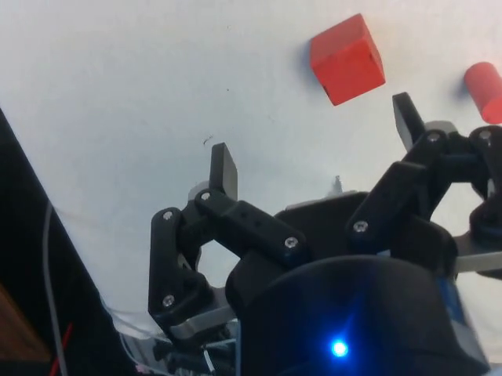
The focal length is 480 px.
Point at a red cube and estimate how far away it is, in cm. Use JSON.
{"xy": [346, 59], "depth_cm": 40.0}
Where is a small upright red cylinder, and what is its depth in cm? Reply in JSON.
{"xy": [485, 90], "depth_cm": 41.8}
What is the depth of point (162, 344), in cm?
87.3
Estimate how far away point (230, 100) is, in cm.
49.6
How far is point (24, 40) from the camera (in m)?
0.47
